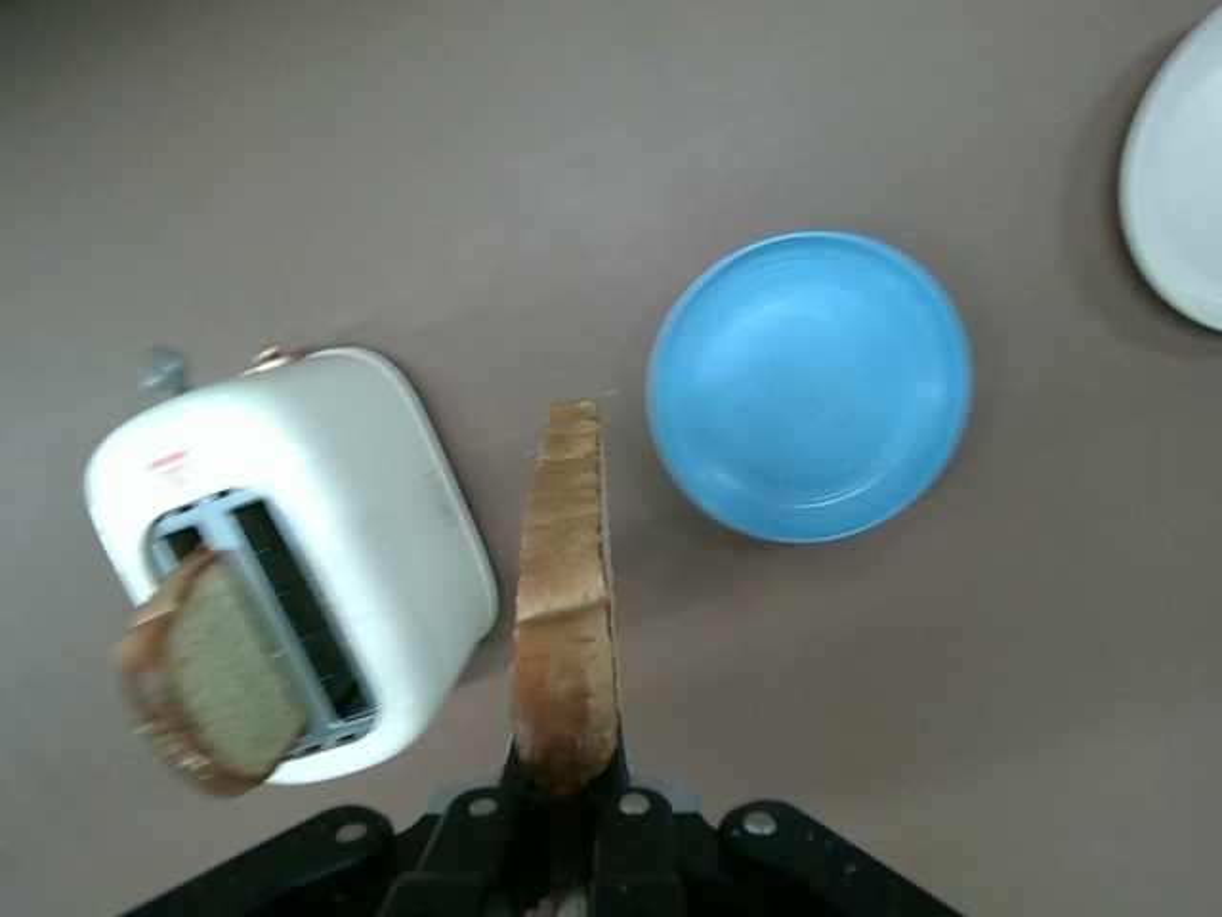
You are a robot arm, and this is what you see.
The width of the blue plate near [810, 383] is 20.4 centimeters.
Seen from the camera, the blue plate near [810, 383] lies at a depth of 48.6 centimeters.
In the comparison between the tan bread slice and the beige plate near [1182, 172], the closer to the camera is the tan bread slice.
The 3D distance between the white toaster near [365, 480] and the tan bread slice near [566, 612] comes to 29.6 centimeters.
